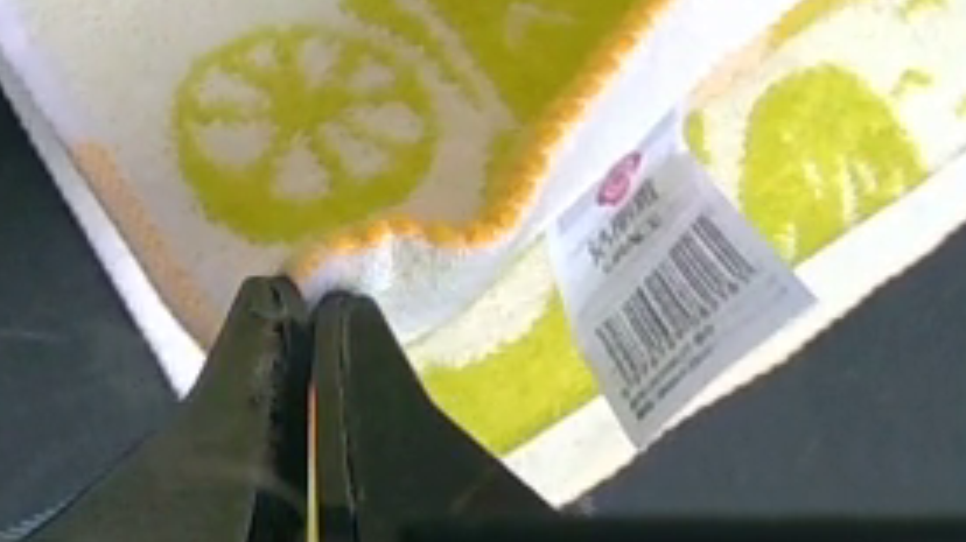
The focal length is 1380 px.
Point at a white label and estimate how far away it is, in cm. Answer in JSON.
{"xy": [670, 281], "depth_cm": 18.1}
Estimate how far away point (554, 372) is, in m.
0.244
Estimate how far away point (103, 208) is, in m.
0.196
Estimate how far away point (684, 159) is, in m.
0.184
